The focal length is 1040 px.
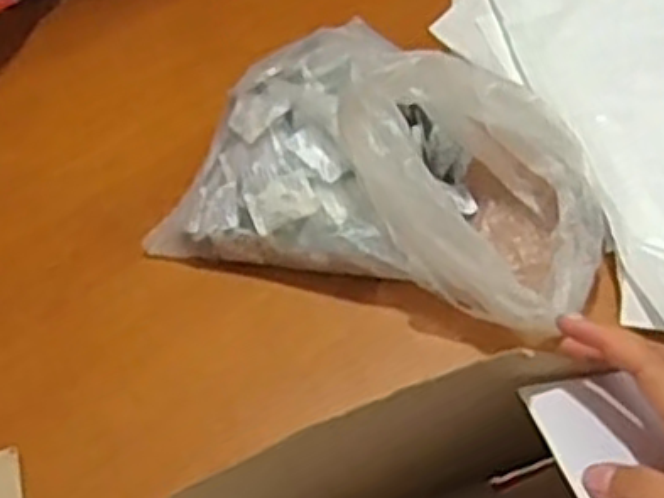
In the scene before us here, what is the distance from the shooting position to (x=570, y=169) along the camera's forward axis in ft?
2.078

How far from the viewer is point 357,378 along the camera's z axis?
62.2cm

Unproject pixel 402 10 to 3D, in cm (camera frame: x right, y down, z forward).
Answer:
(5.4, -18.2, 78.0)

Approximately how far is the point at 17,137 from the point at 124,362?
207 millimetres

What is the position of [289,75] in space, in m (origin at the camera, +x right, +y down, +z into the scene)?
(-0.027, -0.111, 0.656)

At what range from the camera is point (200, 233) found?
0.663 meters

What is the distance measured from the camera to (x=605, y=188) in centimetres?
64.7

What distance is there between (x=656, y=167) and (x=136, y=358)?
1.146 feet

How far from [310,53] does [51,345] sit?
0.248 meters

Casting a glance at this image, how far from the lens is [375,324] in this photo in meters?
0.639

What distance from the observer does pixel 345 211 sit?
635 millimetres

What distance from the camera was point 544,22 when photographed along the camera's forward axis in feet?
2.376

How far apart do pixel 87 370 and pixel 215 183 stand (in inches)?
5.52

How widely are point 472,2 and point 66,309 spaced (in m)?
0.352

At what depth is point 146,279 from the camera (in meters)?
0.687

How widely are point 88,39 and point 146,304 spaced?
24.7cm

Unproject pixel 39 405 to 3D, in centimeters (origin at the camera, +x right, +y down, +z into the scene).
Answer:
(-17.5, 9.4, 64.3)

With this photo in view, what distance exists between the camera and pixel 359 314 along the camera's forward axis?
0.642 metres
